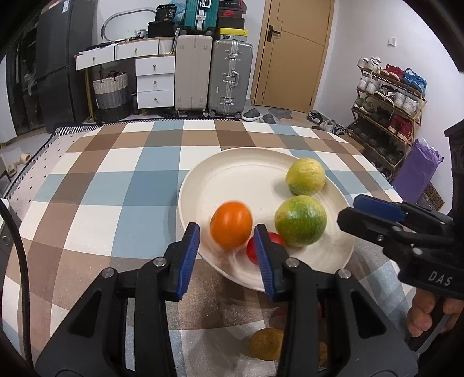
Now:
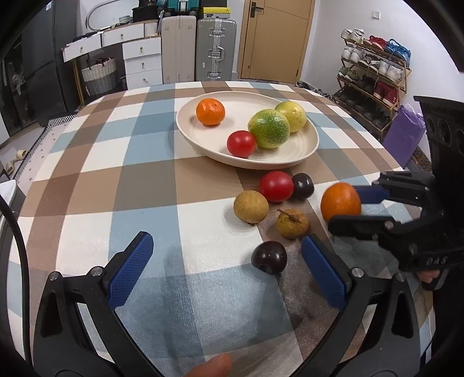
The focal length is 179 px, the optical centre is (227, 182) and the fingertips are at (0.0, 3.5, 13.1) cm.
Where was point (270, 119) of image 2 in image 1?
[306, 213]
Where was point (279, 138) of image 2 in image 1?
[312, 238]
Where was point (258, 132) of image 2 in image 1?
[286, 229]
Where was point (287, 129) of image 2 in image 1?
[323, 226]
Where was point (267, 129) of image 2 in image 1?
[300, 227]
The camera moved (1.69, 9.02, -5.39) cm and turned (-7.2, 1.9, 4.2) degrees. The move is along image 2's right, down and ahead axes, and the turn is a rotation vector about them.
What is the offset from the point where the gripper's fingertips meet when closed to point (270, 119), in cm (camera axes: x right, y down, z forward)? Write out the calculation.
In image 1: (306, 213)
Lens distortion: too large to triangulate
Depth ≈ 22.3 cm
Right of the camera ≈ 5.7 cm
Down from the camera ≈ -8.4 cm
Offset = (right, down, depth) − fingertips = (5.7, -8.4, 22.3) − (0.0, 3.5, 13.1) = (5.7, -11.9, 9.2) cm
Between the fingers? no
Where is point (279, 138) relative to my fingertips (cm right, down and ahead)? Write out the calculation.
In image 1: (312, 238)
Lens distortion: too large to triangulate
Depth ≈ 23.1 cm
Right of the camera ≈ 7.2 cm
Down from the camera ≈ -6.0 cm
Offset = (right, down, depth) − fingertips = (7.2, -6.0, 23.1) − (0.0, 3.5, 13.1) = (7.2, -9.5, 10.0) cm
Between the fingers? no
